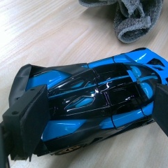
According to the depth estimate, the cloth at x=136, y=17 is 17.5 cm from the camera.
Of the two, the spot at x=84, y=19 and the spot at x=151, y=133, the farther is the spot at x=84, y=19.
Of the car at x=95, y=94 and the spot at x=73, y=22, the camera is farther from the spot at x=73, y=22.
